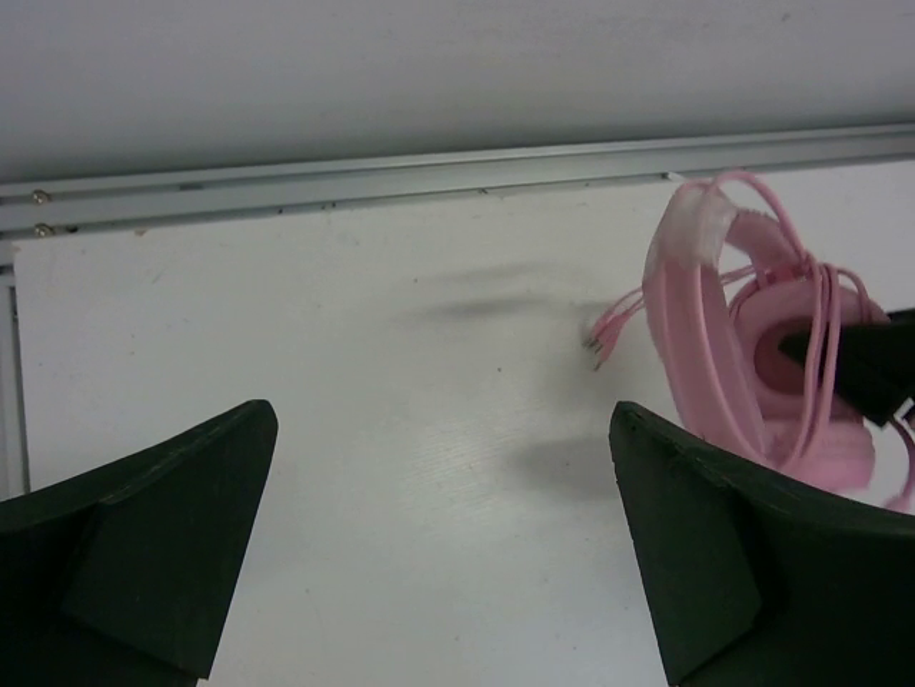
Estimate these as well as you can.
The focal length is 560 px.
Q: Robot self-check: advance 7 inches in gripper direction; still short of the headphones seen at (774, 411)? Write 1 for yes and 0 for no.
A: 0
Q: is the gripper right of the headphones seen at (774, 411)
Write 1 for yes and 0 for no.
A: 0
